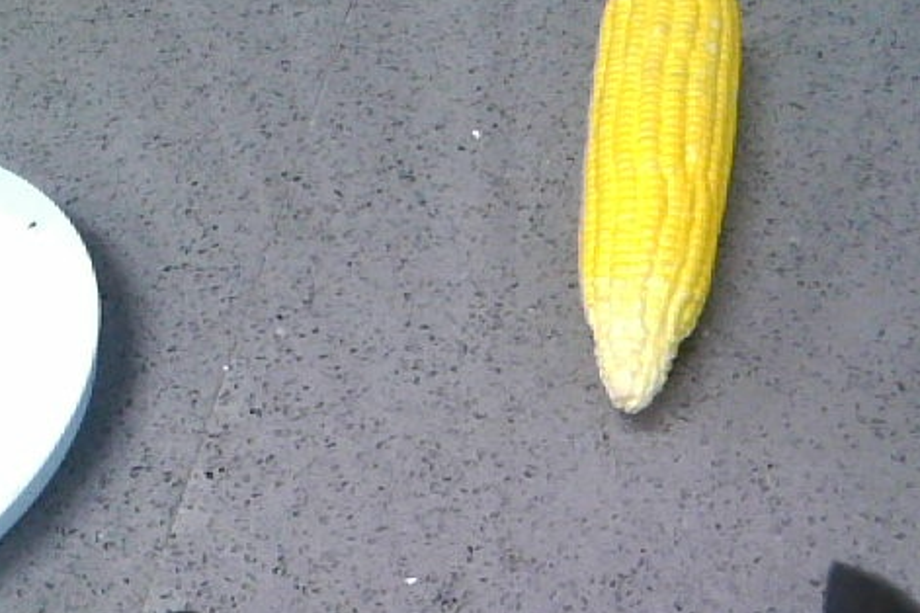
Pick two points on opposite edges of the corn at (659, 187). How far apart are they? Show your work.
Actual size: about 4.5 cm
Opposite edges: (585, 180), (725, 194)
Apparent size = sqrt((725 - 585)^2 + (194 - 180)^2) = 141 px
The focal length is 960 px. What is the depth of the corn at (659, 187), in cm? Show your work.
Distance from the camera = focal length * actual size / apparent size = 960 * 4.5 / 141 = 30.6 cm
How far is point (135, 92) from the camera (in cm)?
38.0
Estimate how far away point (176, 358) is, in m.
0.315
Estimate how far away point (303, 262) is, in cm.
33.5
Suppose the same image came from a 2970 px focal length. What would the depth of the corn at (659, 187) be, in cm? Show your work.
Distance from the camera = focal length * actual size / apparent size = 2970 * 4.5 / 141 = 94.8 cm
